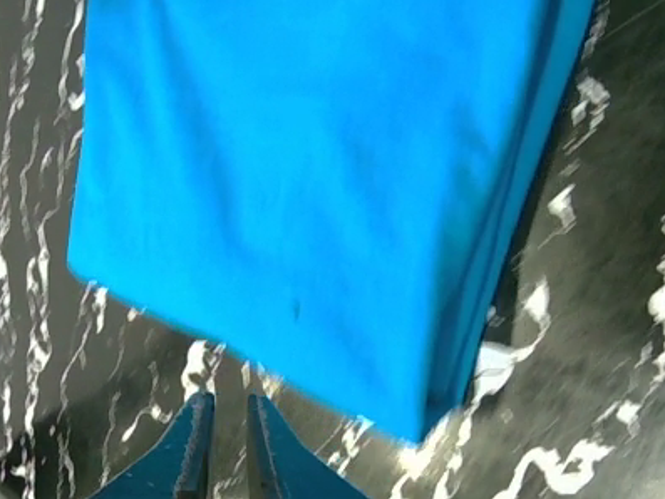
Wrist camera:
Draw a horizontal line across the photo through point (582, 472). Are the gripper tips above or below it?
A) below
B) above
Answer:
B
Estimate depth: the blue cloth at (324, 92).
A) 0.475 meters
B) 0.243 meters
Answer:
B
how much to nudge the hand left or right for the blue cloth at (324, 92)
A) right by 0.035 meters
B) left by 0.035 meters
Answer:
A
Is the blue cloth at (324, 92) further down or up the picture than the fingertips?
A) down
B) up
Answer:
B
